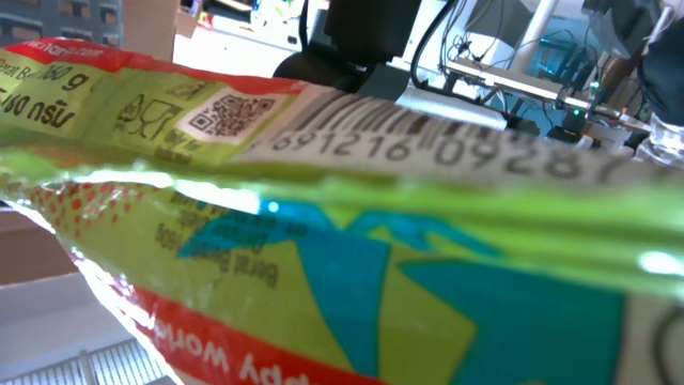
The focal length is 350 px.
Query: distance from camera to the point at (129, 351) (meters)?
Result: 1.81
Query: Between the point at (105, 340) and the point at (243, 51), how much farther out is the latter (meters)?
Result: 0.40
Query: What's the 3D distance the point at (67, 289) to the point at (243, 51) (meters)?
Result: 1.74
Query: Next, the distance between the point at (43, 303) and the point at (196, 61). Use meters.
Result: 1.57
